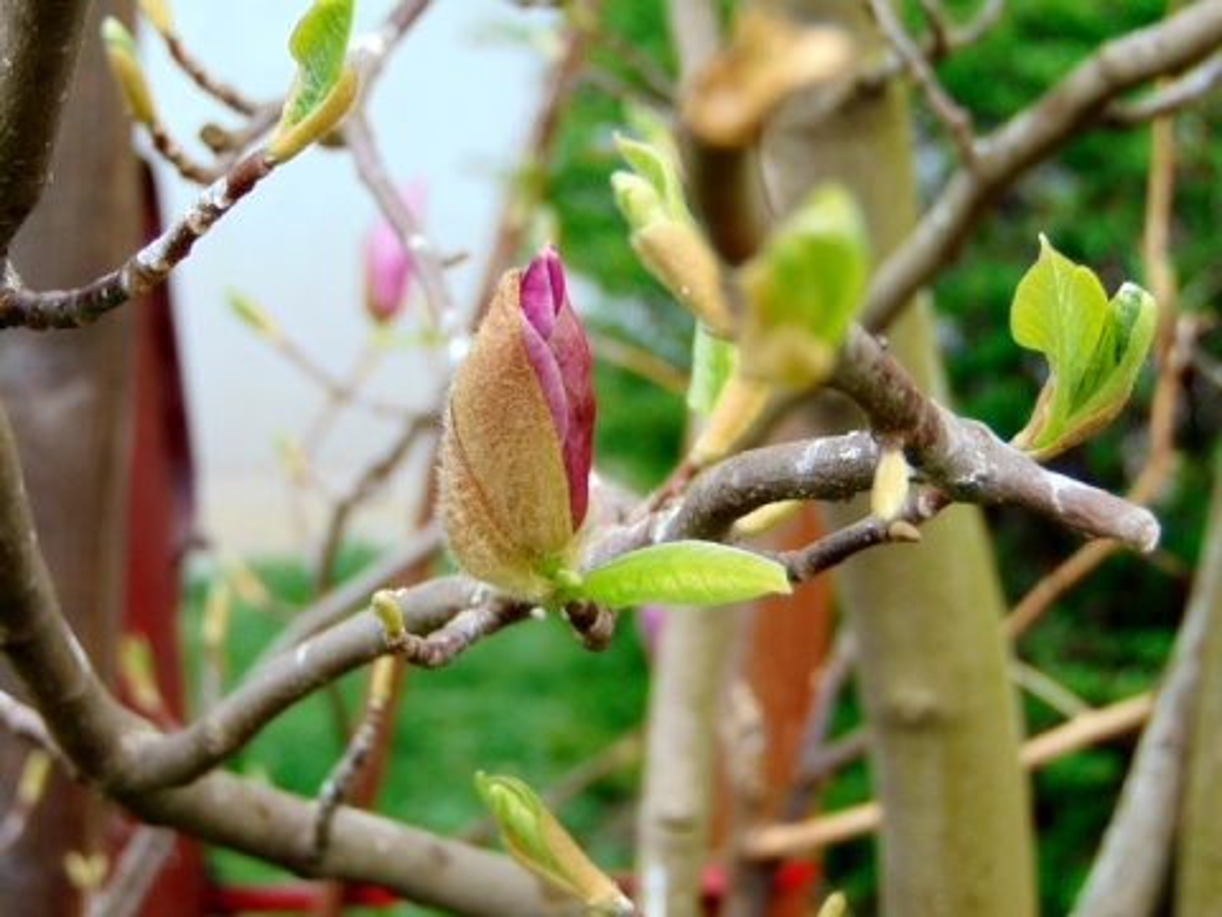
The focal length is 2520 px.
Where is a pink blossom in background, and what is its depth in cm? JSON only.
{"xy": [390, 258], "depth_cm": 92.4}
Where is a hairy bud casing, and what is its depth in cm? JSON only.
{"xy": [520, 436], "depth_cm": 38.5}
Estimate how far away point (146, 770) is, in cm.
48.6
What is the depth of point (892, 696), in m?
0.734
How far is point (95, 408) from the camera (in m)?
0.692
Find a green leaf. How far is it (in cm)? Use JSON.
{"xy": [1078, 347], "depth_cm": 36.1}
